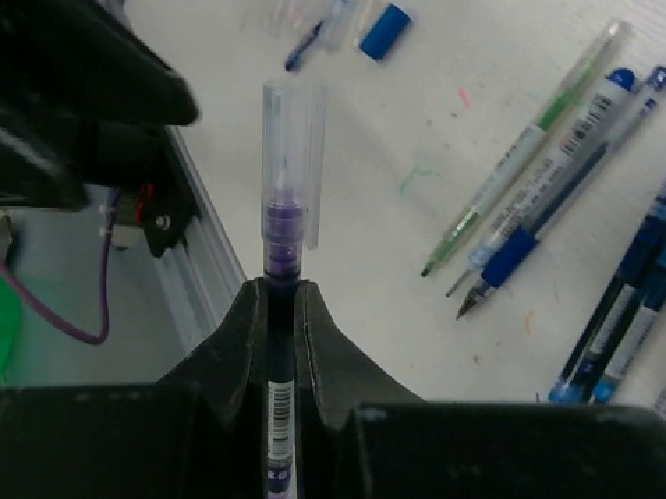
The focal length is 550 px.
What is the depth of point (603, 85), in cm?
22.0
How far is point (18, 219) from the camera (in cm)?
87.8
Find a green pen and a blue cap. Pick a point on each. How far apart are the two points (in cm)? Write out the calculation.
Green pen: pixel (602, 49), depth ≈ 22.9 cm
Blue cap: pixel (395, 18), depth ≈ 31.5 cm
Offset across the image ≈ 8.1 cm
Depth offset = 31.5 - 22.9 = 8.6 cm
Distance = sqrt(offset across the image^2 + depth offset^2) = sqrt(8.1^2 + 8.6^2) = 11.8 cm
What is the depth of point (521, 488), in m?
0.030
